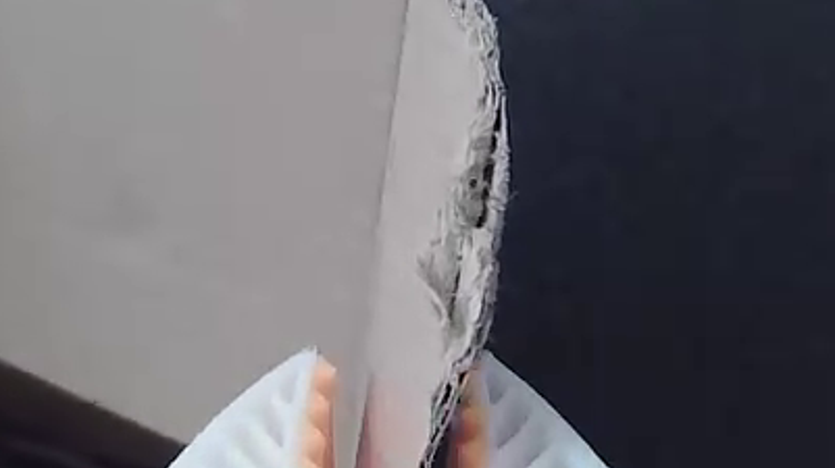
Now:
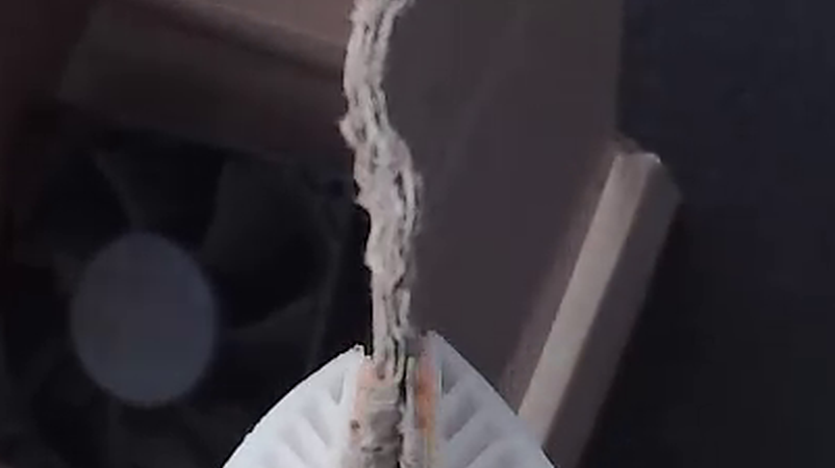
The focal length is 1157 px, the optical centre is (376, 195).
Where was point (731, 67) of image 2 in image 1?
[512, 334]
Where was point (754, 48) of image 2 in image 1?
[534, 313]
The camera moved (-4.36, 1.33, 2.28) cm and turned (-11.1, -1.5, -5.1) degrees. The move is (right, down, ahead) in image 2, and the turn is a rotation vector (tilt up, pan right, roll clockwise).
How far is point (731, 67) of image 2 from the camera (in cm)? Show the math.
Same point in image 1: (512, 334)
Lens distortion: too large to triangulate
Depth by eye ≈ 25.7 cm
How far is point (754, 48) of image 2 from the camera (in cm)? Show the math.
Same point in image 1: (534, 313)
Lens distortion: too large to triangulate
Depth by eye ≈ 25.6 cm
